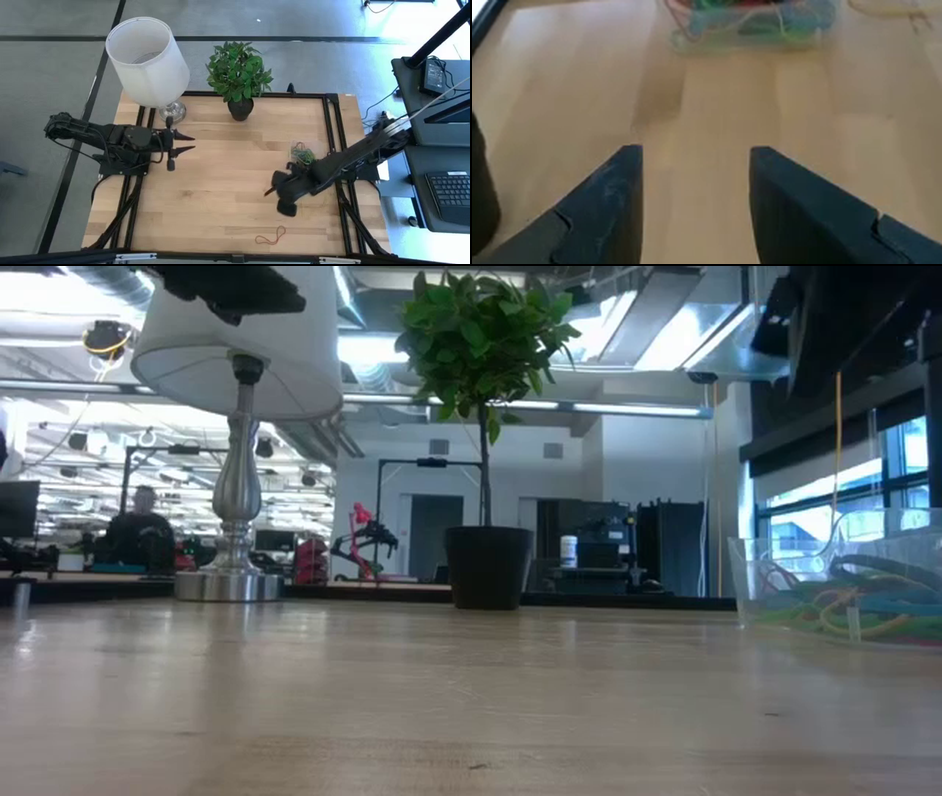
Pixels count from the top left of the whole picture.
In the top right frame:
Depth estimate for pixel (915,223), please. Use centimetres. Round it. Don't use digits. Thirty-nine centimetres
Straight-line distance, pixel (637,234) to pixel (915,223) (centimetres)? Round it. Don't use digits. Thirty-four centimetres
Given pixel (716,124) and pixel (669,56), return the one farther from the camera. Pixel (669,56)
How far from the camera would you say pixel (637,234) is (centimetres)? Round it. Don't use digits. Nine centimetres
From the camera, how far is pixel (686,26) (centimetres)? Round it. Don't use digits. Fifty-five centimetres
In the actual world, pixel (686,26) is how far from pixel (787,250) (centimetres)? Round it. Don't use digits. Forty-eight centimetres
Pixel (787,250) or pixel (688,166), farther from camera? Pixel (688,166)
